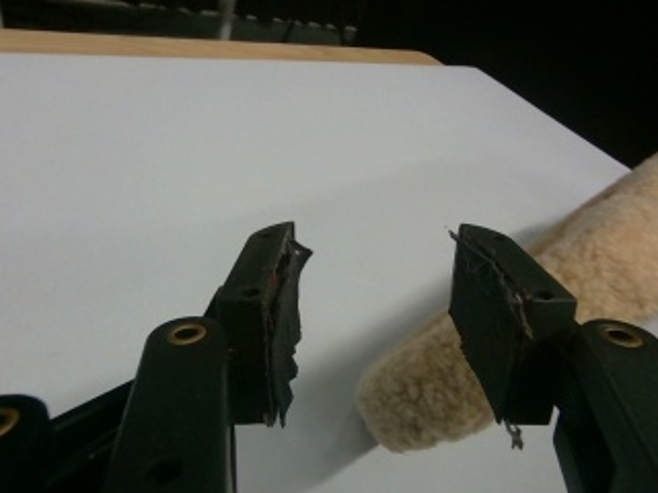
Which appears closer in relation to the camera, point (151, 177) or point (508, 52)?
point (151, 177)

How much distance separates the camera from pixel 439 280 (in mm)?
285

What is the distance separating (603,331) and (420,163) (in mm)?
345

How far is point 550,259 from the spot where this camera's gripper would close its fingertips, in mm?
53

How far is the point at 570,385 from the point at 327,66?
49.9 cm

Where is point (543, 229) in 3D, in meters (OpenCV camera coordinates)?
(0.185, -0.015, 0.380)

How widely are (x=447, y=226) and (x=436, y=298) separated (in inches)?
3.24

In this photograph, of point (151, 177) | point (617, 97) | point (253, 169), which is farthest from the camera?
point (617, 97)

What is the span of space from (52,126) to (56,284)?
0.437 feet

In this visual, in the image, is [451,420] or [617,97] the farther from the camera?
[617,97]

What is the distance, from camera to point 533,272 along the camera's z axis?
0.082 metres

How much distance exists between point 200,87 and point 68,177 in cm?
16.4

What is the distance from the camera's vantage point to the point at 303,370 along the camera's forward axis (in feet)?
0.678

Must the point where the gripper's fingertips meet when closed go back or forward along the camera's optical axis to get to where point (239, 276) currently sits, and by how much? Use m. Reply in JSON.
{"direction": "back", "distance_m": 0.032}

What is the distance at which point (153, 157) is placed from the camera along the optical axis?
0.949 ft

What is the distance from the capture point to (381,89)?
51.2cm

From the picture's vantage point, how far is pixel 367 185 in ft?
1.130

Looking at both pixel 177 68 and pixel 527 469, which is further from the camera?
pixel 177 68

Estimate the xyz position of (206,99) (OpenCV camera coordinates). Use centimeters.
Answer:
(-10.0, -12.1, 36.7)

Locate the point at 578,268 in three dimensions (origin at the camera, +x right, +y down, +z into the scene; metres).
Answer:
(0.068, 0.006, 0.119)

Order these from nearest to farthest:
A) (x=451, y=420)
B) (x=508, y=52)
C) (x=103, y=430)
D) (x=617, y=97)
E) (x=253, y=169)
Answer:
(x=103, y=430) < (x=451, y=420) < (x=253, y=169) < (x=617, y=97) < (x=508, y=52)

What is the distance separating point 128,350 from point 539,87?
0.880 meters

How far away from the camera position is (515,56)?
86.2cm

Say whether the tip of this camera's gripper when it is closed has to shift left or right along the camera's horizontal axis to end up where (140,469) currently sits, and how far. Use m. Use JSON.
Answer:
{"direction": "left", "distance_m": 0.031}

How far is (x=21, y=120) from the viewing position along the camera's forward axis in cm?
27.7

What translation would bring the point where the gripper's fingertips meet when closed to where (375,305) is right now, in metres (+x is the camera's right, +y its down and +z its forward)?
(0.015, 0.025, 0.138)

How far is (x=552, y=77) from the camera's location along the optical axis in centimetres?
81.6
